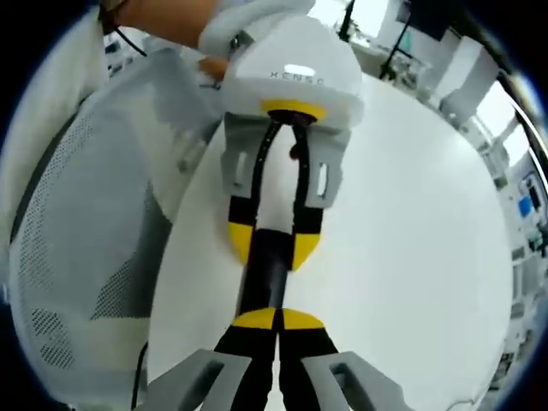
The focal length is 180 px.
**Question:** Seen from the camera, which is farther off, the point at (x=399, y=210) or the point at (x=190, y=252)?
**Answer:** point at (x=399, y=210)

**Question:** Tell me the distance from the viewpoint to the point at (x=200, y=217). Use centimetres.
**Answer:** 19.7

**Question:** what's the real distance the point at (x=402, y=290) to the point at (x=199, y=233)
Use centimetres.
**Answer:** 27.0

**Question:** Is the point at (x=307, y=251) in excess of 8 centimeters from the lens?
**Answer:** yes

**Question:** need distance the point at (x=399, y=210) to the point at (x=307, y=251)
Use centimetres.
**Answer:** 18.0

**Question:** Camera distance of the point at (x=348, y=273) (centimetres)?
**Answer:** 19.2

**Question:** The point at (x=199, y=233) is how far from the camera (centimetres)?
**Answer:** 19.1

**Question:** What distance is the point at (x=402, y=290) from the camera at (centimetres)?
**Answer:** 18.7

